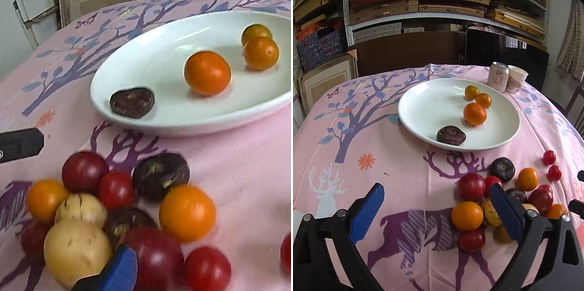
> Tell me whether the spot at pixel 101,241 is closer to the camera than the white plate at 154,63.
yep
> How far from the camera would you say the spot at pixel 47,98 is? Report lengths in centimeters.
approx. 43.9 cm
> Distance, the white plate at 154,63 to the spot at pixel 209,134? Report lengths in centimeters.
approx. 16.4 cm
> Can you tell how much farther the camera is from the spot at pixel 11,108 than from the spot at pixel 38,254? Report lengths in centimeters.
approx. 24.2 cm
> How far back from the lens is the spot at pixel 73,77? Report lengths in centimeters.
approx. 46.3 cm
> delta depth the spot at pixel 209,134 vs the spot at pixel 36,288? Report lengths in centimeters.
approx. 5.5 cm
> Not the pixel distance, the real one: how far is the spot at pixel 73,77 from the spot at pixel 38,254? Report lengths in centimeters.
approx. 30.8 cm
